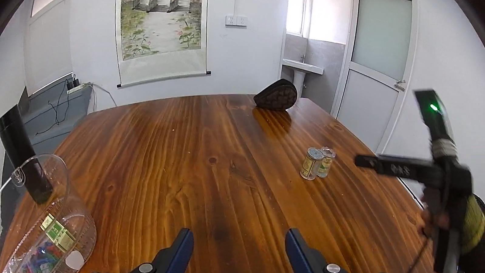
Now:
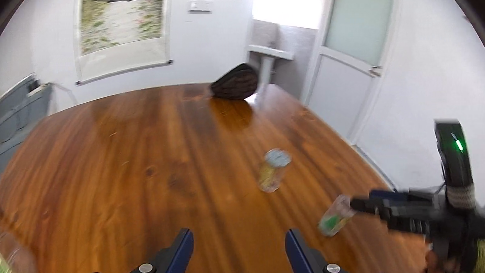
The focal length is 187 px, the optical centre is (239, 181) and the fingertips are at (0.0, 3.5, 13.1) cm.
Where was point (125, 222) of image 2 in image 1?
[194, 195]
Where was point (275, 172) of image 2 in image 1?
[314, 164]
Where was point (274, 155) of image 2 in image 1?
[313, 151]
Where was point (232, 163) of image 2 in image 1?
[278, 159]
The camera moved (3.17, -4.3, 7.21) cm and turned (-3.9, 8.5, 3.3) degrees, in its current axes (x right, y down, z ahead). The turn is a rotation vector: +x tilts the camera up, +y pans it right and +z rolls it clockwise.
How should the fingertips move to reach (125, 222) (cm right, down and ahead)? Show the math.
In image 1: (194, 195)
Lens distortion: too large to triangulate
Depth ≈ 19.7 cm
Right of the camera ≈ -14.1 cm
Down from the camera ≈ 5.0 cm
From the fingertips = (right, down, depth) - fingertips = (-14.1, 5.0, 19.7) - (0.0, 3.5, 13.1) = (-14.1, 1.5, 6.6) cm
Between the fingers? no
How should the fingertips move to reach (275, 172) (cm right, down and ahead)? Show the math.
In image 1: (314, 164)
Lens distortion: small
With the camera's turn undone = (314, 164) rotated by (3.9, -8.5, -3.3) degrees = (283, 149)
Parallax in y = 149 - 172 = -23 px
Pixels from centre = 149 - 181 = -32 px
Depth = (focal length · move down - pixels from centre · move ahead) / parallax = (187 · (-4.3) - (-32) · 7.21) / (-23) = (-804.1 - (-230.72)) / (-23) = -573.38 / (-23) = 24.9 cm
Right of the camera = (x - centre x) · depth / focal length = (275 - 239) · 24.9 / 187 = 4.8 cm
Down from the camera = (y - centre y) · depth / focal length = (172 - 181) · 24.9 / 187 = -1.2 cm
From the fingertips = (right, down, depth) - fingertips = (4.8, -1.2, 24.9) - (0.0, 3.5, 13.1) = (4.8, -4.7, 11.8) cm
Between the fingers? no
